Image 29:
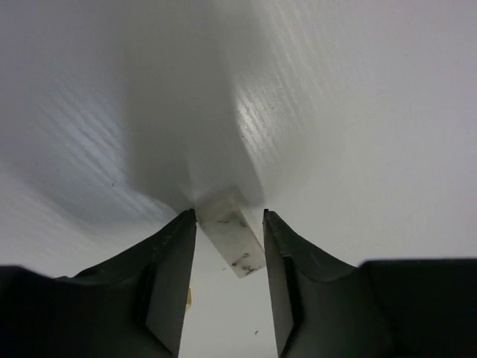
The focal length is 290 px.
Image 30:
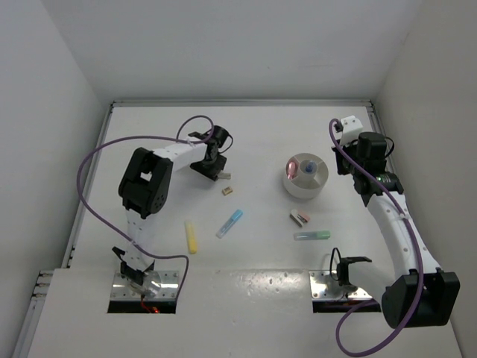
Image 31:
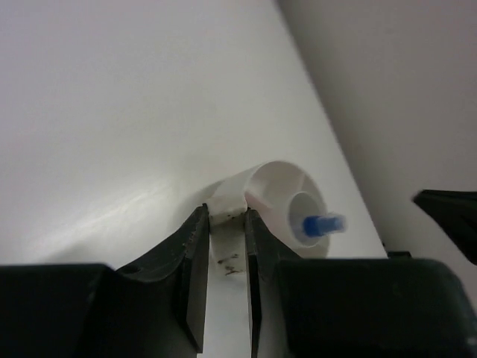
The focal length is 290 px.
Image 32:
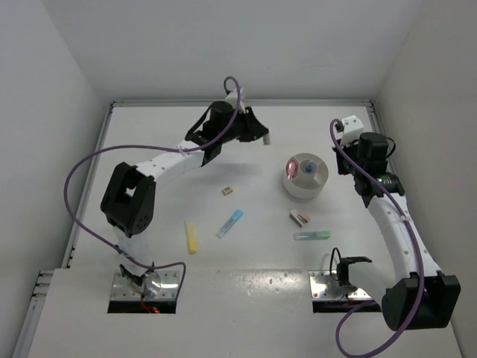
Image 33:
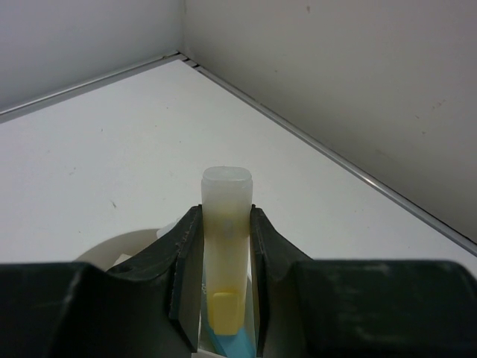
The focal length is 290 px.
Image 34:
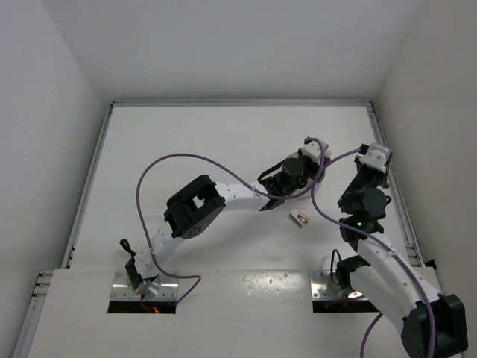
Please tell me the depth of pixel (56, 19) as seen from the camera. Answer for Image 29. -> Roughly 0.089 meters.
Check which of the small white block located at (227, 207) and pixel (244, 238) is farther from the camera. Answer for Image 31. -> The small white block located at (227, 207).
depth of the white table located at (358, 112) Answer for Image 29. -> Roughly 0.137 meters.
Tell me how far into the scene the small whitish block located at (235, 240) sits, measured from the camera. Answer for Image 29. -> Roughly 0.149 meters.
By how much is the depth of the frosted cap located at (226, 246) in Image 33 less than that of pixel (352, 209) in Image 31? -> 0.442 meters.
